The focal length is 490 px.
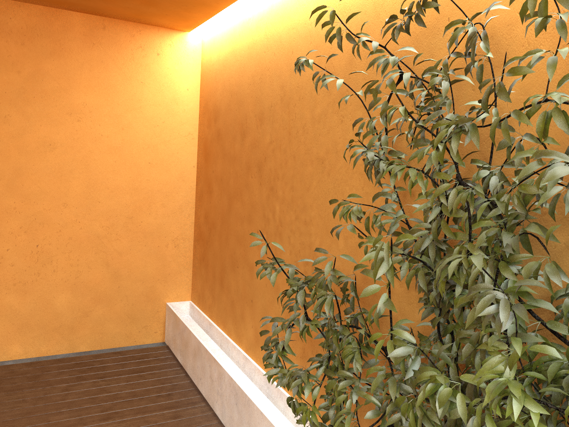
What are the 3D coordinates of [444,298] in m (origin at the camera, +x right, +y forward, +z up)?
(0.50, 1.53, -0.26)

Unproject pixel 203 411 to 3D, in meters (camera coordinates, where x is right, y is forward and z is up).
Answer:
(-0.59, 3.61, -1.45)

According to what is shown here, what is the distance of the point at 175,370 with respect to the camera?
426 centimetres

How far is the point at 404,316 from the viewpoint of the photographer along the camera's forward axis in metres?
2.18

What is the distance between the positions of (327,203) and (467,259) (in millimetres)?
1393

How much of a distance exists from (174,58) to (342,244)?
288 centimetres

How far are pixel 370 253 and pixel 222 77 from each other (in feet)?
10.2

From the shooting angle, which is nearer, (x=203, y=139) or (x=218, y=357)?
(x=218, y=357)

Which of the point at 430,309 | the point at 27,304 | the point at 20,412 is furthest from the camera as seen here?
the point at 27,304

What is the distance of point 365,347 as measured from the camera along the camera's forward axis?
186 centimetres

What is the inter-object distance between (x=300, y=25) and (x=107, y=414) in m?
2.94

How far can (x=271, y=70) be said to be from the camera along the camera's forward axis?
3.37 meters

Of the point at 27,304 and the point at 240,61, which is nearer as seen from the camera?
the point at 240,61

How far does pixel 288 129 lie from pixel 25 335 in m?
3.02

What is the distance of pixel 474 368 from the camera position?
62.2 inches

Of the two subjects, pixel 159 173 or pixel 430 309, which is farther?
pixel 159 173

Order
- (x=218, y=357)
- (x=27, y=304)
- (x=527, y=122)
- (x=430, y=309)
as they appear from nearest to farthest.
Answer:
1. (x=527, y=122)
2. (x=430, y=309)
3. (x=218, y=357)
4. (x=27, y=304)

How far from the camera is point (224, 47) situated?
415 cm

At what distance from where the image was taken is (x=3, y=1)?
12.8 ft

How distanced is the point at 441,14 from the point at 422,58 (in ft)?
0.60

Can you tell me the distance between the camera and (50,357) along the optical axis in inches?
173

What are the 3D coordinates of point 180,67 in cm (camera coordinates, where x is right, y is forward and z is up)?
(-98, 463, 137)

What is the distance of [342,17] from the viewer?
2.61 m
